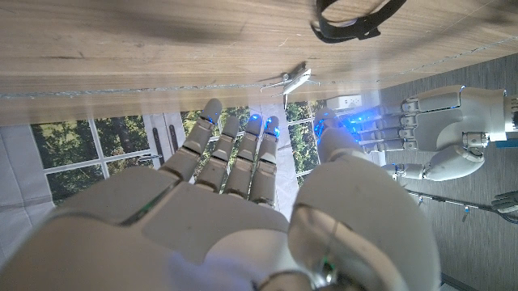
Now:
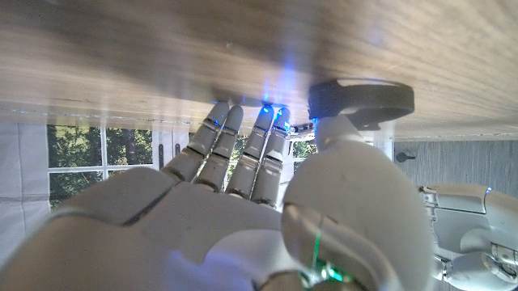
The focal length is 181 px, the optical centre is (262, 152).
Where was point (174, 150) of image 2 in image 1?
[169, 132]
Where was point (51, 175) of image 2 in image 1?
[48, 175]
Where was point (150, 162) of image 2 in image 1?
[147, 147]
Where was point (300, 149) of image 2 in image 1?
[293, 113]
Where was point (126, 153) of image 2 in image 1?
[121, 142]
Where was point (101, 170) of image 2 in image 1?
[99, 163]
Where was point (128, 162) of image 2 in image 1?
[125, 151]
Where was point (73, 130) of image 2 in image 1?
[60, 127]
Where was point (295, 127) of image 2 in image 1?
[287, 73]
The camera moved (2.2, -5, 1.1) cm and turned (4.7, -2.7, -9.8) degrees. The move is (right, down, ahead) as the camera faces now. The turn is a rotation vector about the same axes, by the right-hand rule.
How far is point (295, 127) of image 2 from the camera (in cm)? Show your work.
Same point in image 1: (287, 73)
Lens distortion: small, but non-square pixels can throw off triangulation
Estimated depth ~ 31.3 cm
